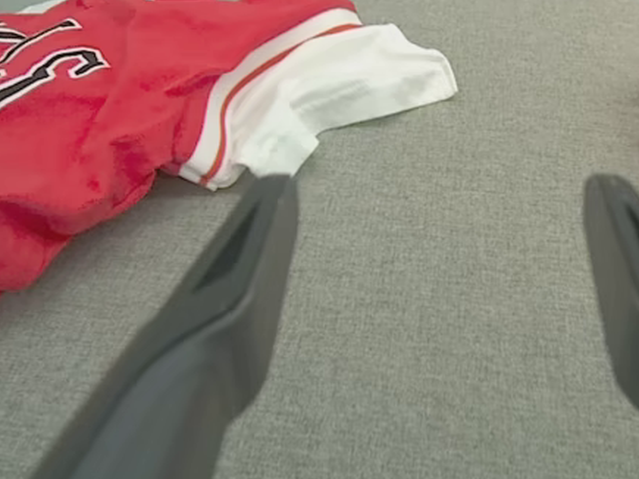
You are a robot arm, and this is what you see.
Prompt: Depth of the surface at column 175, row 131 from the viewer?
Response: Depth: 11.5 inches.

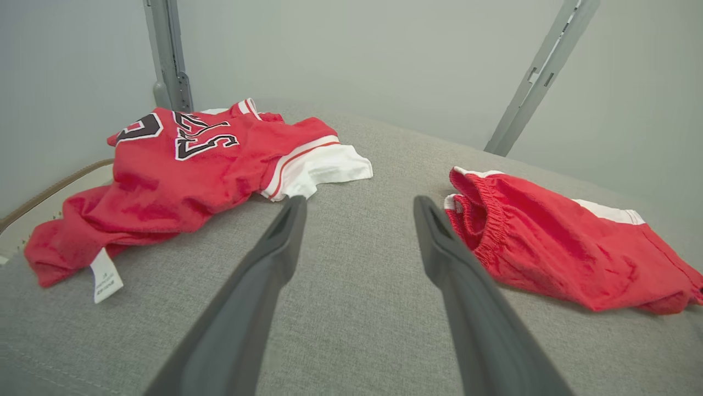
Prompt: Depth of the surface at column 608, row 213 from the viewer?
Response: Depth: 15.5 inches.

